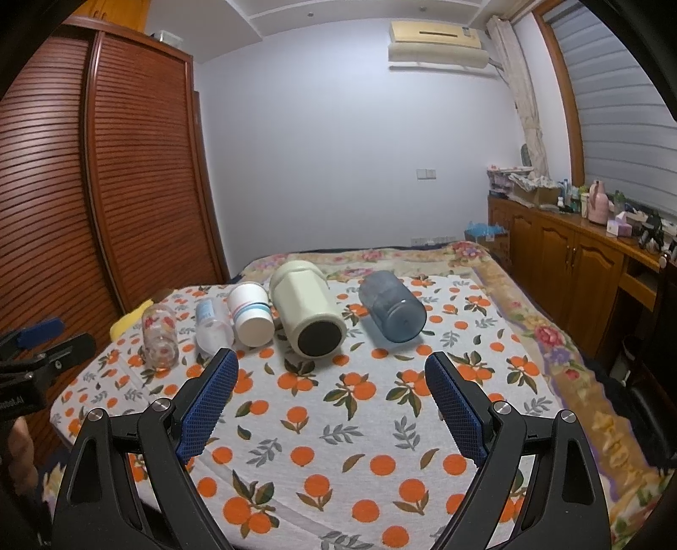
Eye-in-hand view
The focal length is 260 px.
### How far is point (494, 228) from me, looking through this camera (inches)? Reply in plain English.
The distance from the camera to point (494, 228) is 69 in.

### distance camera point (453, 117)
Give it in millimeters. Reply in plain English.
Point (453, 117) lies at roughly 1755 mm from the camera.

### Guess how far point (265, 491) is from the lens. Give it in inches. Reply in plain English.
The depth of point (265, 491) is 6 in.

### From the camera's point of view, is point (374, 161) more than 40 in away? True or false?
True

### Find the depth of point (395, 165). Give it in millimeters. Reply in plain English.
Point (395, 165) has a depth from the camera of 2004 mm.

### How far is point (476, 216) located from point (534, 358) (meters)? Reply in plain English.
As the crow flies, point (476, 216) to point (534, 358) is 1.90 m.

